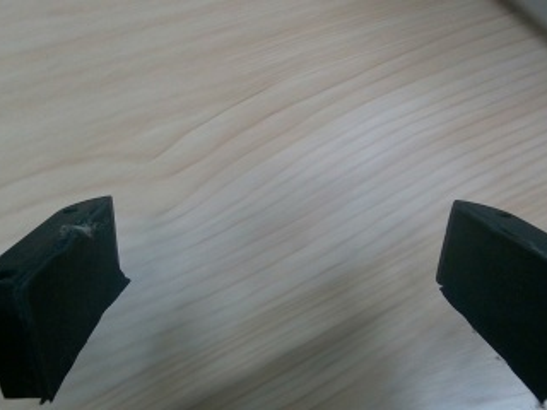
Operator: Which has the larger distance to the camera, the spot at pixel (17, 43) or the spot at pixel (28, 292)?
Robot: The spot at pixel (17, 43).
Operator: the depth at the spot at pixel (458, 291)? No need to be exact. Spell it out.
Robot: Eighty-three millimetres.
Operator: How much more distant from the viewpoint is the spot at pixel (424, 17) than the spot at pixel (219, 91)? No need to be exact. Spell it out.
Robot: Thirty millimetres.
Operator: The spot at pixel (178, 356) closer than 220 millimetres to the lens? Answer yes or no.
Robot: Yes.
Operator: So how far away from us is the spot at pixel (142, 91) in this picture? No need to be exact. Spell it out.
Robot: One hundred sixty-one millimetres.
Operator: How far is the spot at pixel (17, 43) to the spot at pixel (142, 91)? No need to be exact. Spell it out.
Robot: Seventy-four millimetres.
